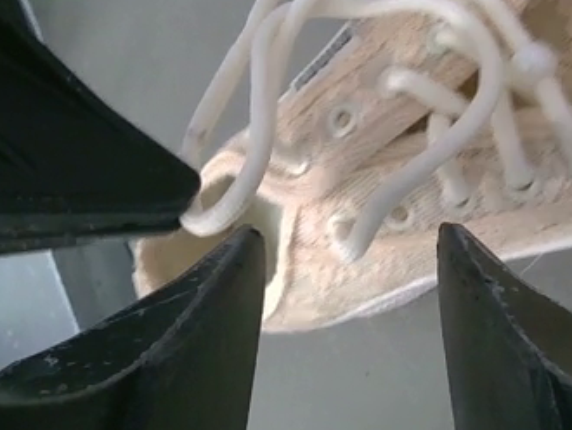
Operator: Determine the distance from pixel (37,146) to pixel (106,130). [m] Format: JSON
Robot: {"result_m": 0.015}
Operator: Determine the distance from pixel (430,330) to pixel (179,394). [m] Format: JSON
Robot: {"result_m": 0.194}
Operator: Determine the distance from pixel (91,307) to pixel (221,172). [m] Format: JSON
Robot: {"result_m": 0.346}
Operator: Which of pixel (221,172) or pixel (179,394) is the shorter distance from the camera? Format: JSON
Robot: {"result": "pixel (179,394)"}
Operator: What's the z-distance of pixel (91,307) from the camera? [m] Format: JSON
Robot: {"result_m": 0.518}
Operator: Find the depth of pixel (430,330). [m] Format: JSON
Robot: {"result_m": 0.261}
